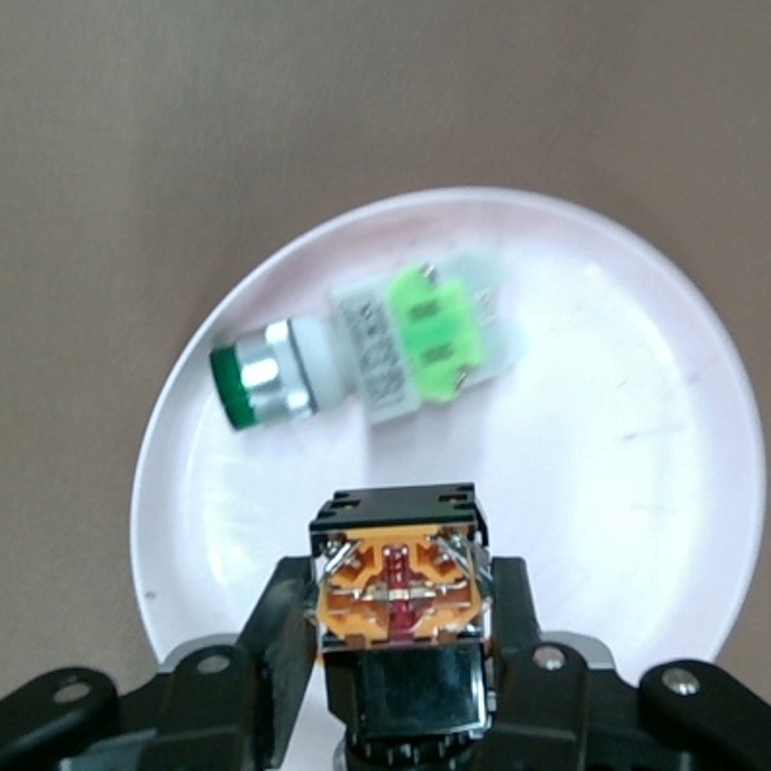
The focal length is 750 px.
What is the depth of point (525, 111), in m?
0.227
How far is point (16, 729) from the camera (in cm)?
10.0
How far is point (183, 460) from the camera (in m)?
0.205
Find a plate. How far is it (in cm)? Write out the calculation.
Pixel: (613, 452)
Edges: (152, 414), (759, 444)
Apparent span = sqrt((759 - 152)**2 + (444 - 414)**2) = 608 px
Actual span ~ 17.9 cm
Depth = focal length * actual span / apparent span = 750 * 17.9 / 608 = 22.1 cm
